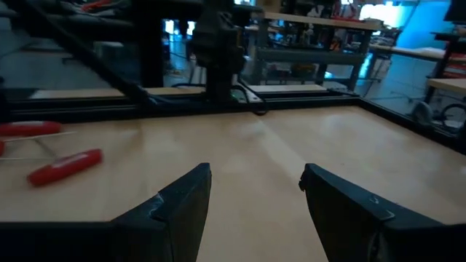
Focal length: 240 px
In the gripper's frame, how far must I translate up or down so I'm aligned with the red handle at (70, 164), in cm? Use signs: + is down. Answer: 7.7
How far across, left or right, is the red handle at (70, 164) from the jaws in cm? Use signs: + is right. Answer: -20.4
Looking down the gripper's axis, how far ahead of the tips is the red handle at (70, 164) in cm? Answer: 14.7
